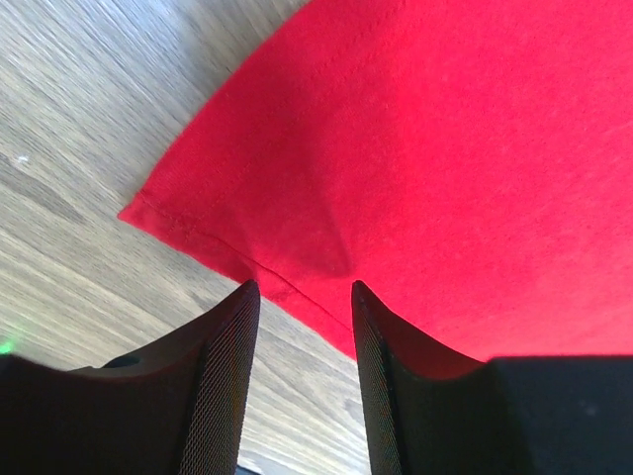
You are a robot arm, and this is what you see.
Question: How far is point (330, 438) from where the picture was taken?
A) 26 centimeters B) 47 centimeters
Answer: A

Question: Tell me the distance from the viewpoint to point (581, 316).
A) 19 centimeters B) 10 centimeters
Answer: A

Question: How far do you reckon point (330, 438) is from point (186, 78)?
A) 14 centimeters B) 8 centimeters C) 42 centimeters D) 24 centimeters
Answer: D

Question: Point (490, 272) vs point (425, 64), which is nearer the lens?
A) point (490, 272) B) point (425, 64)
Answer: B

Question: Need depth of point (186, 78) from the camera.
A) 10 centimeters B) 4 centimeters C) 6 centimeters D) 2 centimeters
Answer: A

